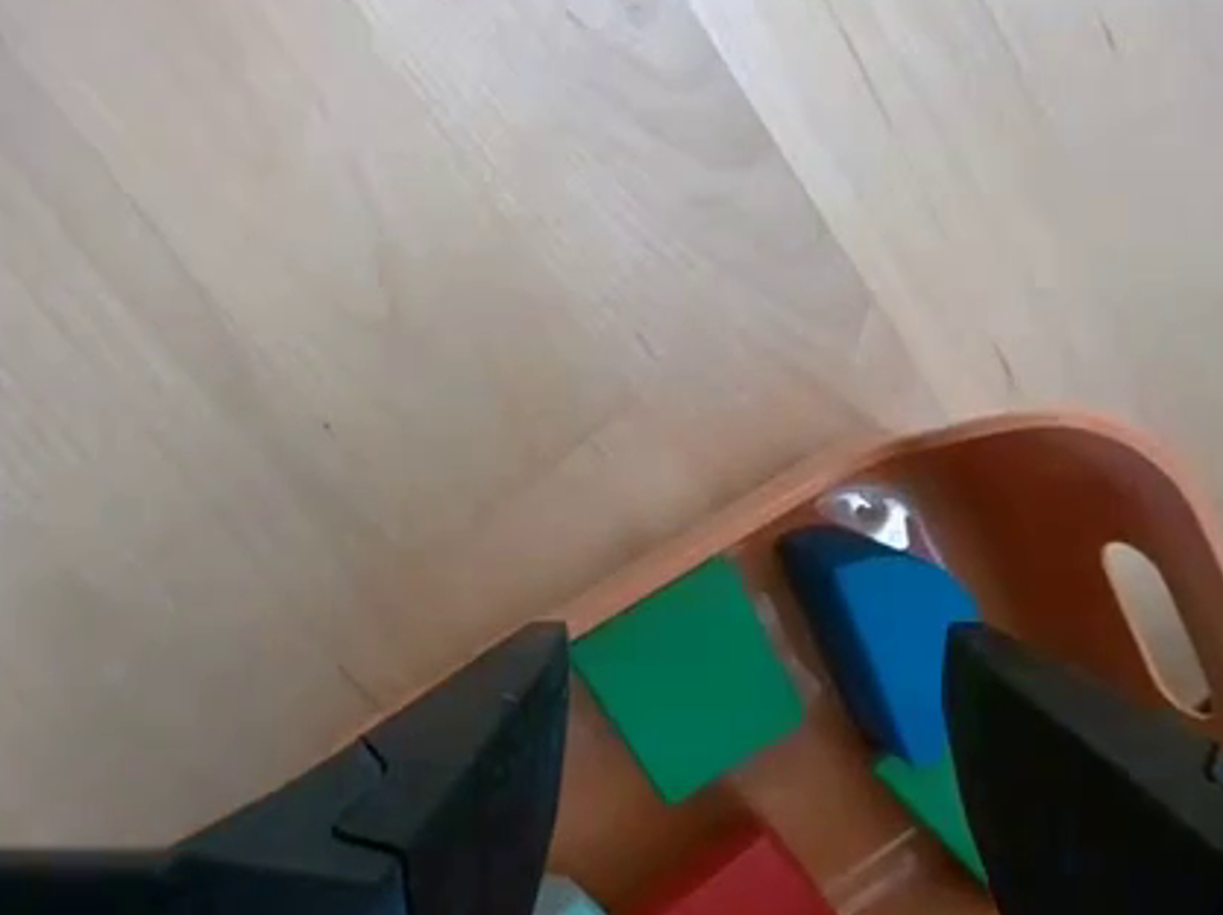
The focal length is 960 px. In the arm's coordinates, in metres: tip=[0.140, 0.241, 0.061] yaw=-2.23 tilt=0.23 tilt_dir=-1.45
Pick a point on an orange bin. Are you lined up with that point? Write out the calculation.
Orange bin: at (1189, 593)
Going straight down, the gripper lands at: (687, 557)
Offset right in the image ≈ 0.072 m
Offset up in the image ≈ -0.003 m
Image right, in the arm's axes = (cos(yaw), sin(yaw)) = (cos(-2.23), sin(-2.23)) = (-0.612, -0.790)
Image up, in the arm's axes = (-sin(yaw), cos(yaw)) = (0.790, -0.612)
Move = offset right · image right + offset up · image up = 0.072 · (-0.612, -0.790) + (-0.003) · (0.790, -0.612) = (-0.046, -0.055) m
Target = tip + move = (0.140, 0.241) + (-0.046, -0.055) = (0.094, 0.186) m
Distance to move = √((-0.046)² + (-0.055)²) = 0.072 m
Lined up (within 0.02 m)? 0.072 ≥ 0.02, so no
